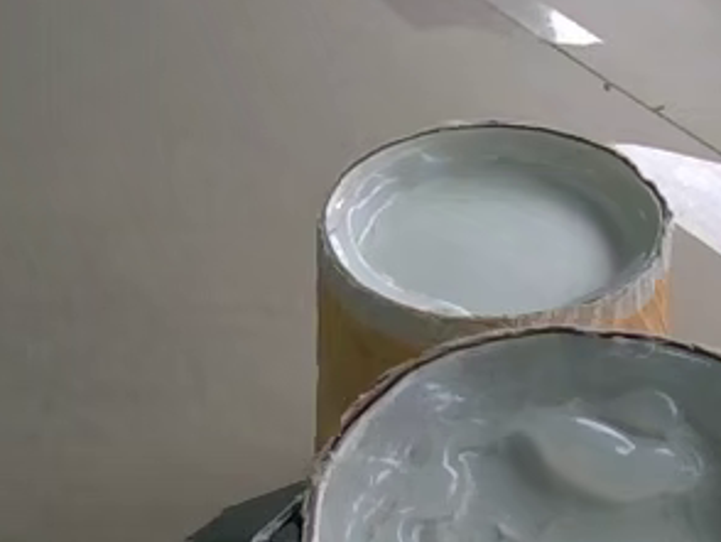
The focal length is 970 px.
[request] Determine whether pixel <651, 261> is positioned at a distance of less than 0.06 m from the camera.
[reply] no
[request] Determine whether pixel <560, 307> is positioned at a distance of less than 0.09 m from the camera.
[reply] no
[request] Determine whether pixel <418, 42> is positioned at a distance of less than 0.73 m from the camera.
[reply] yes
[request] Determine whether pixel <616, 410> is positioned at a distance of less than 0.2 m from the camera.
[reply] yes
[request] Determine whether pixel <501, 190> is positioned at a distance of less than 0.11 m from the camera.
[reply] no
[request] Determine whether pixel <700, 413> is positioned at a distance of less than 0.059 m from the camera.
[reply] no
